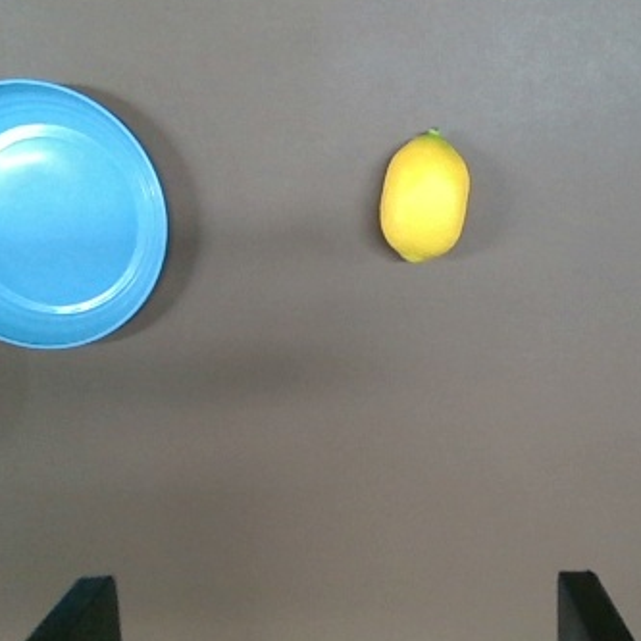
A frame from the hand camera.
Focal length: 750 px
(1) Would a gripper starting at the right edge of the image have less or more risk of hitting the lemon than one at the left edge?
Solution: more
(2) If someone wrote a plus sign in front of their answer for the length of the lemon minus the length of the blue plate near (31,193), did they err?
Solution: yes
